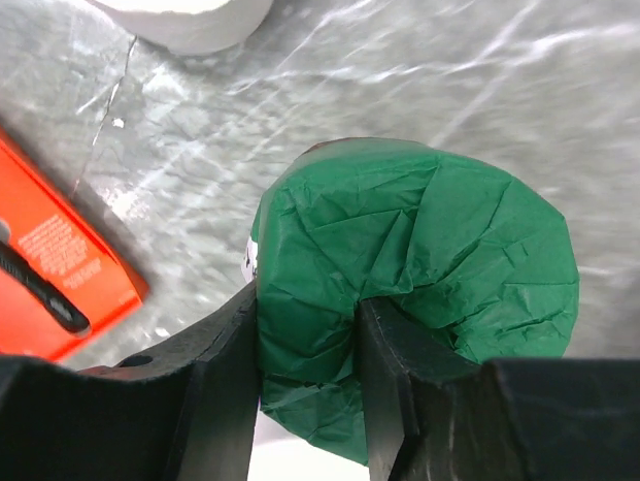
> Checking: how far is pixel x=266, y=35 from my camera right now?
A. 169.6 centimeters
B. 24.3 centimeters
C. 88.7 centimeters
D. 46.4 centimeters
B
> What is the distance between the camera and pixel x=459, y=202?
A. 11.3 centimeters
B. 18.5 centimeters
A
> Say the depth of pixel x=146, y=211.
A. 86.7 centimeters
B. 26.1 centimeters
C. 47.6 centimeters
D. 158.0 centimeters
B
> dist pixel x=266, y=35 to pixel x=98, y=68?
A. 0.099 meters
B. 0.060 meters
A
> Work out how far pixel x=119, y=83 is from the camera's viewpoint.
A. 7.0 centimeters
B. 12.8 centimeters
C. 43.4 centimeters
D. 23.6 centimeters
D
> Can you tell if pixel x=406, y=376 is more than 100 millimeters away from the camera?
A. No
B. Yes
A
